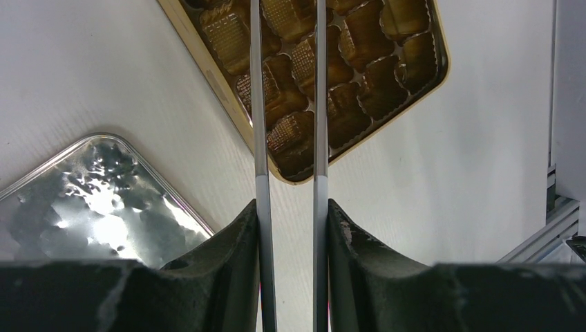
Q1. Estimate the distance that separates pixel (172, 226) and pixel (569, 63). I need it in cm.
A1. 57.3 cm

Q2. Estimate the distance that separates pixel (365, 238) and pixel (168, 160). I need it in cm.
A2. 19.0 cm

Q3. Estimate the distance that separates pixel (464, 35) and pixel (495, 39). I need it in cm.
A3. 5.3 cm

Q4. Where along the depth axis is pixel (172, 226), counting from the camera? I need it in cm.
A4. 24.7 cm

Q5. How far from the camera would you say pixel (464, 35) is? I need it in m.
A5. 0.331 m

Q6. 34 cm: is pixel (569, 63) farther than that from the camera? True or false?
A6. true

